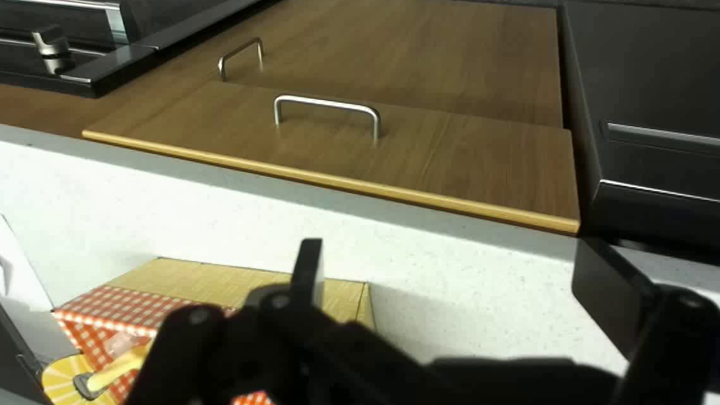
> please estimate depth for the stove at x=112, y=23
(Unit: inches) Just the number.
26
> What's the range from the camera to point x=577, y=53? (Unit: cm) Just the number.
61
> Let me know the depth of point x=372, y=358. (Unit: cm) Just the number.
9
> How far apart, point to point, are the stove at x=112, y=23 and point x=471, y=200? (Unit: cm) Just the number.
58
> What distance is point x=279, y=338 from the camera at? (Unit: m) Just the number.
0.11
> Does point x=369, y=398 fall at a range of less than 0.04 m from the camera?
no
